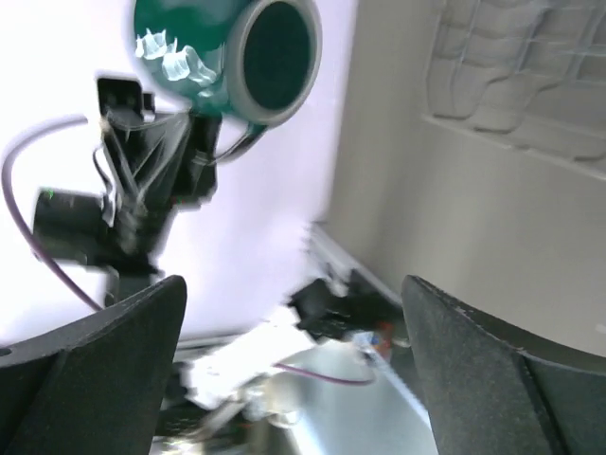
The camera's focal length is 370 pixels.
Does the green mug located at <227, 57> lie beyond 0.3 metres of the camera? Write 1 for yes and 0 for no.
0
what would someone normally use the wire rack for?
it's normally used to hold or drain things like dishes.
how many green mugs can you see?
just one
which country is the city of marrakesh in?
morocco
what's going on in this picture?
a blurry wrist camera view shows a robot arm by a green mug with a white design, with a wire rack on a grey surface and two dark gripper fingers at the bottom edge.
